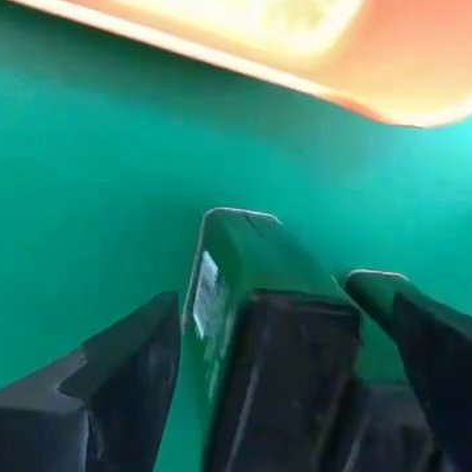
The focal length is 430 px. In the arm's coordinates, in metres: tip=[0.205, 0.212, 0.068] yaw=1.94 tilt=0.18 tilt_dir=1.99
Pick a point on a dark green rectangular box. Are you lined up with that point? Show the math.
Dark green rectangular box: at (253, 314)
Going straight down, the gripper lands at: (293, 309)
Error right in the image ≈ -0.012 m
Error up in the image ≈ 0.005 m
Image right, in the arm's axes = (cos(yaw), sin(yaw)) = (cos(1.94), sin(1.94)) = (-0.361, 0.933)
Image up, in the arm's axes = (-sin(yaw), cos(yaw)) = (-0.933, -0.361)
Move = error right × image right + error up × image up = -0.012 × (-0.361, 0.933) + 0.005 × (-0.933, -0.361) = (0.000, -0.013) m
Goal = tip + move = (0.205, 0.212) + (0.000, -0.013) = (0.205, 0.199) m
Distance to move = √(0.000² + (-0.013)²) = 0.013 m
Lined up (within 0.02 m)? 0.013 < 0.02, so yes
